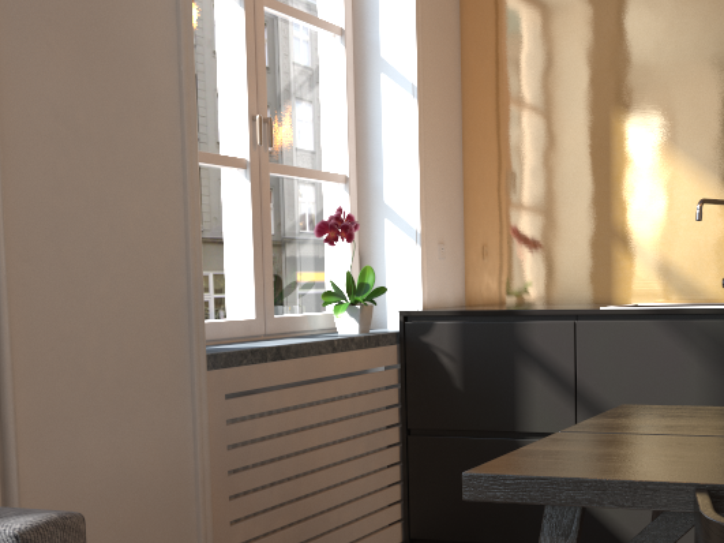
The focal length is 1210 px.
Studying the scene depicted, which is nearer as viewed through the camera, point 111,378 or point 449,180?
point 111,378

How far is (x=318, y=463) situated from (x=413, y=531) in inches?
27.2

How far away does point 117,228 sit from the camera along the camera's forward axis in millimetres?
2915

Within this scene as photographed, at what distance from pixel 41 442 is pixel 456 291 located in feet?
8.00

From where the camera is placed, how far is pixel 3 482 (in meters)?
2.54

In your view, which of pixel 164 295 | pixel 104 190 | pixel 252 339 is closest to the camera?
pixel 104 190

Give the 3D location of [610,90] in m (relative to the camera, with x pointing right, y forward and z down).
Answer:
(0.95, 4.65, -0.69)

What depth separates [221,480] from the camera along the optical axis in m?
3.25

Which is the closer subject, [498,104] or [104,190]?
[104,190]

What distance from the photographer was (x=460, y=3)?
4918 mm

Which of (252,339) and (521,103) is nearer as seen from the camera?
(252,339)

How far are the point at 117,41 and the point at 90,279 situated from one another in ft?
1.86

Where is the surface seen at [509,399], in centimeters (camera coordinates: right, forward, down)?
(50, 409, 44)

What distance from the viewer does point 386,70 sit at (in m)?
4.54

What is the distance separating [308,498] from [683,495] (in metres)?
2.03

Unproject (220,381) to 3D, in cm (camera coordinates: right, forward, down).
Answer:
(-38, 326, 30)

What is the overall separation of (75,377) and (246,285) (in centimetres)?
1164

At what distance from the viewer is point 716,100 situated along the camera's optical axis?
4.47 meters

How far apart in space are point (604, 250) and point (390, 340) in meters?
0.99

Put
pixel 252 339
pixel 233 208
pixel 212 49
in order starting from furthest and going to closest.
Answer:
pixel 212 49
pixel 233 208
pixel 252 339

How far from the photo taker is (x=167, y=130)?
311 centimetres

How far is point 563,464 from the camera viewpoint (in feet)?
6.59

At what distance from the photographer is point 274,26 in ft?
172
